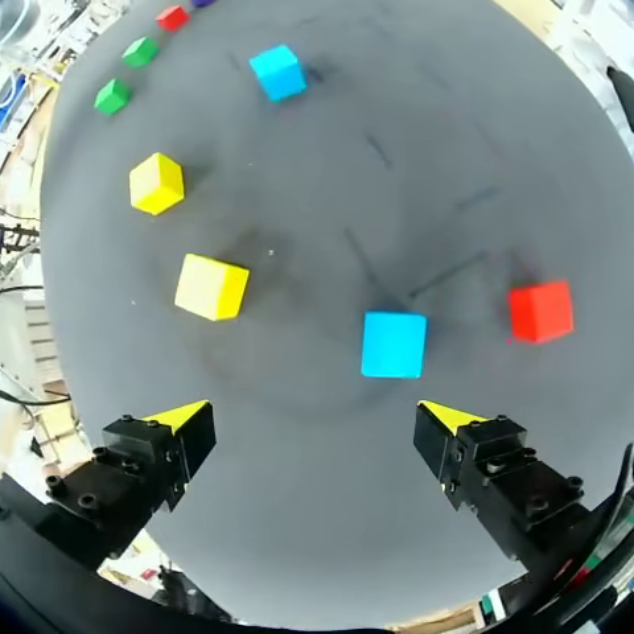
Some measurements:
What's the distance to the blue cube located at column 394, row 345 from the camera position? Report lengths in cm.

12.9 cm

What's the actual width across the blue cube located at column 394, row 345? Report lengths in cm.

3.2 cm

